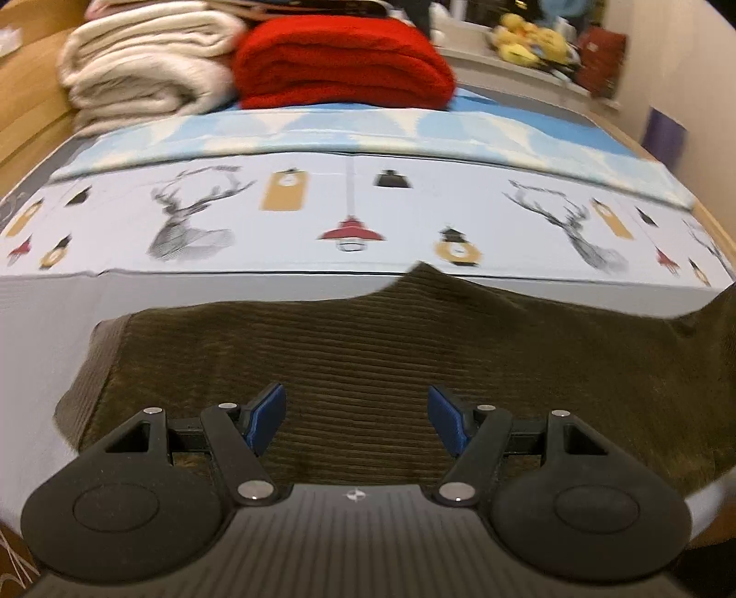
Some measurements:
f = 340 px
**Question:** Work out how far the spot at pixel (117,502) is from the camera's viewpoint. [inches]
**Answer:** 1.8

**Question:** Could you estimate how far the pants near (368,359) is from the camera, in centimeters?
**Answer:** 28.3

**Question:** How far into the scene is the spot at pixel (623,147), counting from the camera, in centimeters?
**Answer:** 90.2

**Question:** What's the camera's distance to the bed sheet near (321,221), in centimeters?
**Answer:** 44.3

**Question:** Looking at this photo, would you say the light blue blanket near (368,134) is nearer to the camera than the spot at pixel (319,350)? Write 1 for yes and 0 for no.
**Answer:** 0

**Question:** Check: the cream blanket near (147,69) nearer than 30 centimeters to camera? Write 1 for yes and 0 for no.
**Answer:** 0

